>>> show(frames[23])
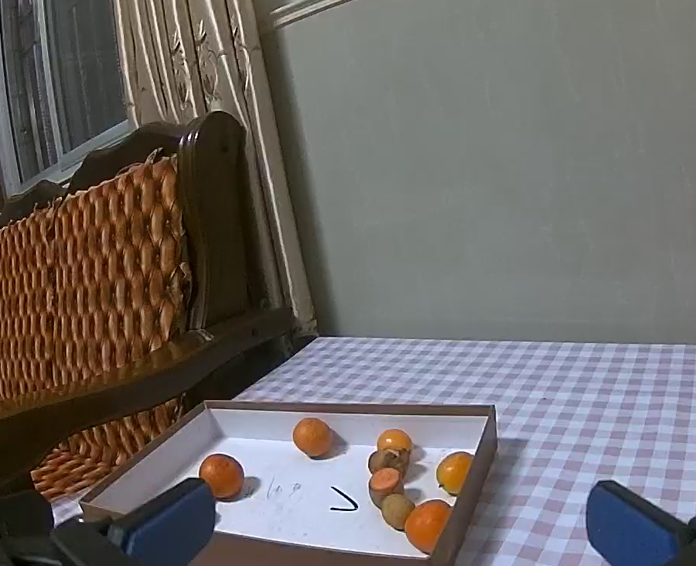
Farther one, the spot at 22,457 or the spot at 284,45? The spot at 284,45
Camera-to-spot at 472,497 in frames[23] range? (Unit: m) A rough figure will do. Roughly 0.41 m
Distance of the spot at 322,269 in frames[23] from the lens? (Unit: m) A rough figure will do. Roughly 0.98 m
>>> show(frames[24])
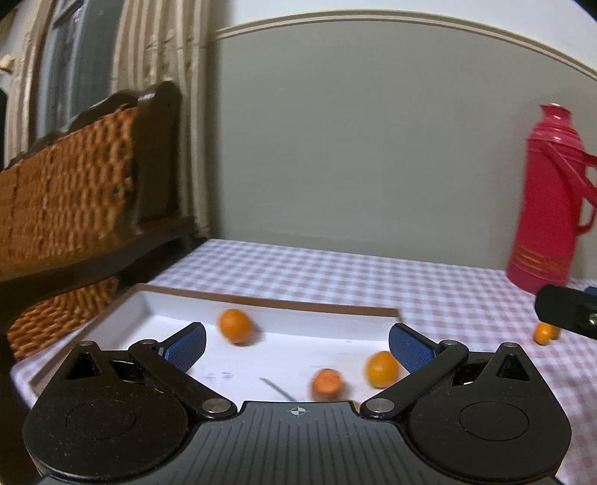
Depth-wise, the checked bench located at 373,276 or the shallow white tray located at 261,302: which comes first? The shallow white tray
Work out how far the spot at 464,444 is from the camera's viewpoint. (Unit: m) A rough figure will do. Roughly 0.04 m
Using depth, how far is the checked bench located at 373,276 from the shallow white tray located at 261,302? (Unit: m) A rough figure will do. Roughly 0.24 m
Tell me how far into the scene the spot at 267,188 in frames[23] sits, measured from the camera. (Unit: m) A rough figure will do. Roughly 0.93 m
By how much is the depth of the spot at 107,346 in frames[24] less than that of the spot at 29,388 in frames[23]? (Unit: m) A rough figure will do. 0.94 m
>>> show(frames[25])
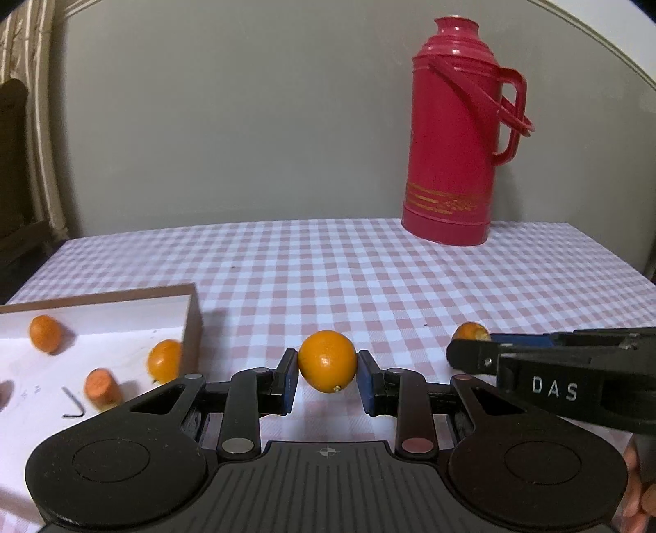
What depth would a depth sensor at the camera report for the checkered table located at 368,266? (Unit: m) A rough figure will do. Roughly 0.38 m
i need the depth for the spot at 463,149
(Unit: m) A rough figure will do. Roughly 0.37 m
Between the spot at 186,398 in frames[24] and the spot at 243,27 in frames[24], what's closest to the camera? The spot at 186,398 in frames[24]
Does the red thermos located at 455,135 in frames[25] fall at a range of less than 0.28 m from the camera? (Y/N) N
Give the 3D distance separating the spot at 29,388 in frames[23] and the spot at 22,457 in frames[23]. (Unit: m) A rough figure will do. Roughly 0.77 m
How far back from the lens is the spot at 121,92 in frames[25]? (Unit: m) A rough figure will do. Roughly 0.40 m
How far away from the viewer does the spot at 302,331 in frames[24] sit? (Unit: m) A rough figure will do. Roughly 0.31 m
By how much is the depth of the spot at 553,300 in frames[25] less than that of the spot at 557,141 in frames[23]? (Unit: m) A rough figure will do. 0.39 m
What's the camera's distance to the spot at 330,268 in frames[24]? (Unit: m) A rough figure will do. Roughly 0.51 m
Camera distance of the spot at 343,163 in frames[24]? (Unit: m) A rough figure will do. Roughly 0.56 m
